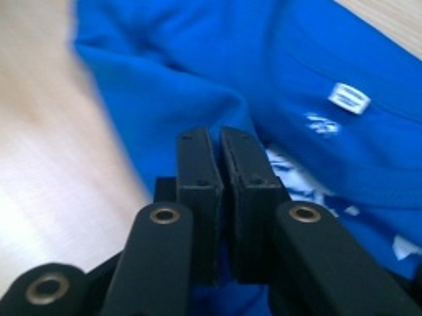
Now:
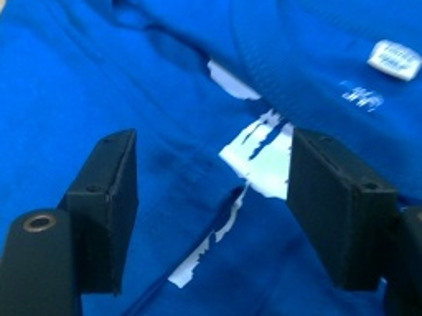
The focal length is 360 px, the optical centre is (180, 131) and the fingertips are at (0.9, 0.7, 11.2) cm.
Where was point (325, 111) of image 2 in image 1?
[294, 136]
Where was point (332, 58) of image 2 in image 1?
[302, 95]
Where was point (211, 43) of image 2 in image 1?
[218, 81]
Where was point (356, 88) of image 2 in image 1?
[319, 118]
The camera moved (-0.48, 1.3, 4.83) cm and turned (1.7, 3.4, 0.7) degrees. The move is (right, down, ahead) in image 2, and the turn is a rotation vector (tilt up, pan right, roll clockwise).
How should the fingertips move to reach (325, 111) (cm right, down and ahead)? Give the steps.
Match in image 1: (294, 136)
Lens distortion: small
Corrected for the turn = (294, 136) rotated by (-1.7, -3.4, -0.7) degrees = (271, 145)
Parallax in x = 271 − 325 = -54 px
Pixels from centre = 271 − 180 = 91 px
Depth = (focal length × move right − pixels from centre × move ahead) / parallax = (360 × (-0.48) − 91 × 4.83) / (-54) = (-172.8 − 439.53) / (-54) = -612.33 / (-54) = 11.3 cm
Right of the camera = (x − centre x) × depth / focal length = (325 − 180) × 11.3 / 360 = 4.6 cm
Down from the camera = (y − centre y) × depth / focal length = (111 − 131) × 11.3 / 360 = -0.6 cm
Offset = (right, down, depth) − fingertips = (4.6, -0.6, 11.3) − (0.9, 0.7, 11.2) = (3.7, -1.3, 0.1) cm
Between the fingers? maybe
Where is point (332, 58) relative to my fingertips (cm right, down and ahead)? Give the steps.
Match in image 1: (302, 95)
Lens distortion: small
Corrected for the turn = (302, 95) rotated by (-1.7, -3.4, -0.7) degrees = (278, 105)
Parallax in x = 278 − 332 = -54 px
Pixels from centre = 278 − 180 = 98 px
Depth = (focal length × move right − pixels from centre × move ahead) / parallax = (360 × (-0.48) − 98 × 4.83) / (-54) = (-172.8 − 473.34) / (-54) = -646.14 / (-54) = 12.0 cm
Right of the camera = (x − centre x) × depth / focal length = (332 − 180) × 12.0 / 360 = 5.1 cm
Down from the camera = (y − centre y) × depth / focal length = (58 − 131) × 12.0 / 360 = -2.4 cm
Offset = (right, down, depth) − fingertips = (5.1, -2.4, 12.0) − (0.9, 0.7, 11.2) = (4.2, -3.1, 0.8) cm
Between the fingers? no
